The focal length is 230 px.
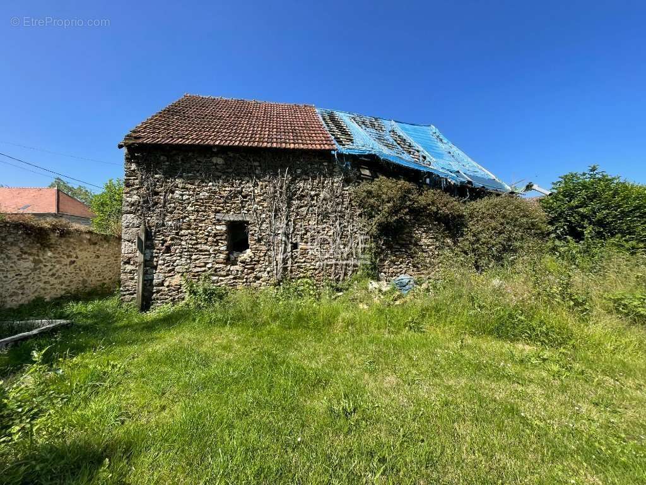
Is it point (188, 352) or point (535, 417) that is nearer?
point (535, 417)

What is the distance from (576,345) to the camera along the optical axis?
11.6 feet

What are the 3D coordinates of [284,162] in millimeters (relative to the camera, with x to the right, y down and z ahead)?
(-1195, -2458, 7082)

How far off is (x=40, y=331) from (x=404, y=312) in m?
6.93

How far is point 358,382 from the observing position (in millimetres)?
2861

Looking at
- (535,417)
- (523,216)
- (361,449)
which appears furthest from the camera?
(523,216)

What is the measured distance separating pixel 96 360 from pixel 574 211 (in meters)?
12.6

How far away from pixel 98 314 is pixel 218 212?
385cm

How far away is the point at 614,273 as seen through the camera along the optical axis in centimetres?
478

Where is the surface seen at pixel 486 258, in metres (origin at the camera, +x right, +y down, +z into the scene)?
(5.32, 0.53, 7.51)

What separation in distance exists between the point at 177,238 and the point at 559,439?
7.93 meters

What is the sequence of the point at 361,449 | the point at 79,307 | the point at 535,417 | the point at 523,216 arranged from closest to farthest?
the point at 361,449 < the point at 535,417 < the point at 79,307 < the point at 523,216

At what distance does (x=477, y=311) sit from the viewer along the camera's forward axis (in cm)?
436

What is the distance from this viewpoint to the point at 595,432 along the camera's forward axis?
6.91 feet

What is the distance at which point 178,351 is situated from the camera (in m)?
3.72

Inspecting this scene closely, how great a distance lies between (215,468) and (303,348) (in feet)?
6.89

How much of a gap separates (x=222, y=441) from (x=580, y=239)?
432 inches

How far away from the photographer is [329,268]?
7.15m

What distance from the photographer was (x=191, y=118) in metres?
7.95

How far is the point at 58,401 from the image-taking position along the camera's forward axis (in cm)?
240

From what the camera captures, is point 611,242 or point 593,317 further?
point 611,242

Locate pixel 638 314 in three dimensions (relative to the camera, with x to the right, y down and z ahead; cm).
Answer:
(525, 119, 382)

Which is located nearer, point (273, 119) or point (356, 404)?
point (356, 404)
